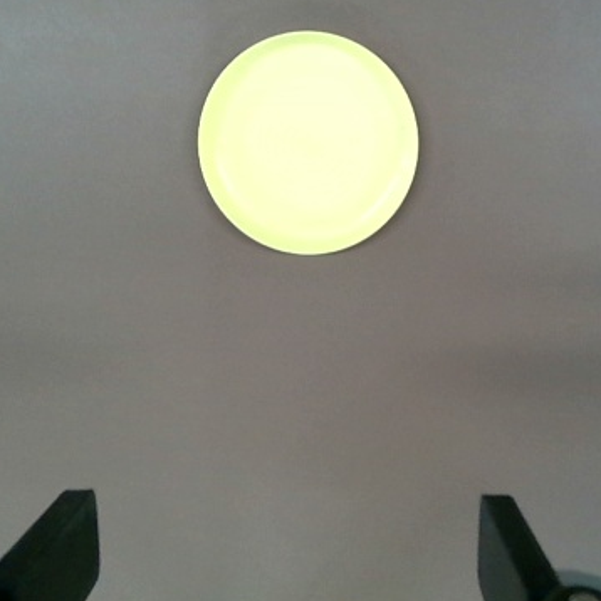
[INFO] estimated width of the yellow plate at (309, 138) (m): 0.184
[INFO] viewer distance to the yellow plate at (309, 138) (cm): 55.9
